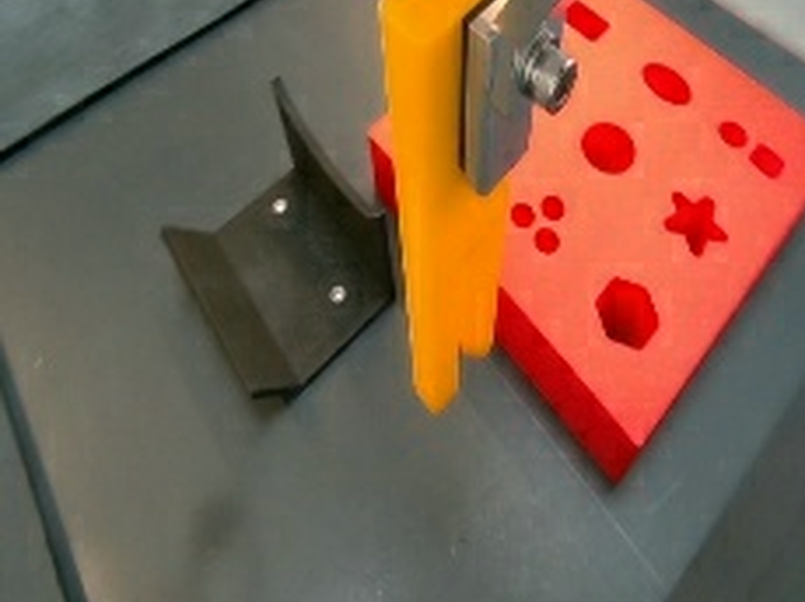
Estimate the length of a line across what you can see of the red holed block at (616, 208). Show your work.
Actual size ≈ 23.0 cm
Endpoints: (515, 357), (719, 60)
Size in pixels = √((719 - 515)² + (357 - 60)²) = 360 px
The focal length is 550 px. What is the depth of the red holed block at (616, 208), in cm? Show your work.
Depth = focal length · actual size / size in pixels = 550 · 23.0 / 360 = 35.1 cm
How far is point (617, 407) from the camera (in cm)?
28.8
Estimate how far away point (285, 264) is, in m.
0.385
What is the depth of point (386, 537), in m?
0.310
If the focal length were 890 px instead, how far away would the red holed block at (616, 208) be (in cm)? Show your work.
Depth = focal length · actual size / size in pixels = 890 · 23.0 / 360 = 56.9 cm
